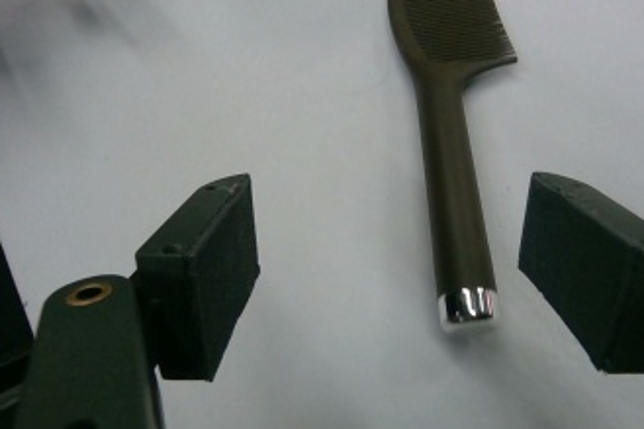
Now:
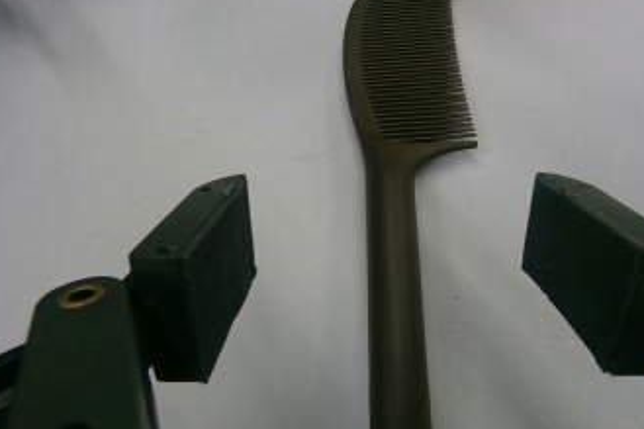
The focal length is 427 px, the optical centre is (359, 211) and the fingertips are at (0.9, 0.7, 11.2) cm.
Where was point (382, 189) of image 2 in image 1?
[433, 104]
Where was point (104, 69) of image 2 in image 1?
[176, 45]
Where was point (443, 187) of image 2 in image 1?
[489, 101]
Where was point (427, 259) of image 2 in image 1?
[480, 160]
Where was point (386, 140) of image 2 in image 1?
[433, 62]
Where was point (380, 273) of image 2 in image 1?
[437, 167]
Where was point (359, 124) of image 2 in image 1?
[406, 53]
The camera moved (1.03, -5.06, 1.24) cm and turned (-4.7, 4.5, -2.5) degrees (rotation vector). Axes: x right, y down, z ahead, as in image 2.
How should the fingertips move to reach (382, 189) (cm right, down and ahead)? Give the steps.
Same point in image 1: (433, 104)
Lens distortion: small
Without the rotation = (433, 104) rotated by (4.7, -4.5, 2.5) degrees = (406, 70)
Parallax in y = 70 - 189 = -119 px
Pixels from centre = 70 - 211 = -141 px
Depth = (focal length * move down - pixels from centre * move ahead) / parallax = (427 * (-5.06) - (-141) * 1.24) / (-119) = (-2160.62 - (-174.84)) / (-119) = -1985.78 / (-119) = 16.7 cm
Right of the camera = (x - centre x) * depth / focal length = (382 - 359) * 16.7 / 427 = 0.9 cm
Down from the camera = (y - centre y) * depth / focal length = (189 - 211) * 16.7 / 427 = -0.9 cm
From the fingertips = (right, down, depth) - fingertips = (0.9, -0.9, 16.7) - (0.9, 0.7, 11.2) = (0.0, -1.6, 5.5) cm
Between the fingers? no
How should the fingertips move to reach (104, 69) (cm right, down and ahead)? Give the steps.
Same point in image 1: (176, 45)
Lens distortion: small
Without the rotation = (176, 45) rotated by (4.7, -4.5, 2.5) degrees = (136, -13)
Parallax in y = -13 - 69 = -82 px
Pixels from centre = -13 - 211 = -224 px
Depth = (focal length * move down - pixels from centre * move ahead) / parallax = (427 * (-5.06) - (-224) * 1.24) / (-82) = (-2160.62 - (-277.76)) / (-82) = -1882.86 / (-82) = 23.0 cm
Right of the camera: about -13.9 cm
Down from the camera: about -7.7 cm
From the fingertips = (right, down, depth) - fingertips = (-13.9, -7.7, 23.0) - (0.9, 0.7, 11.2) = (-14.8, -8.4, 11.8) cm
Between the fingers? no
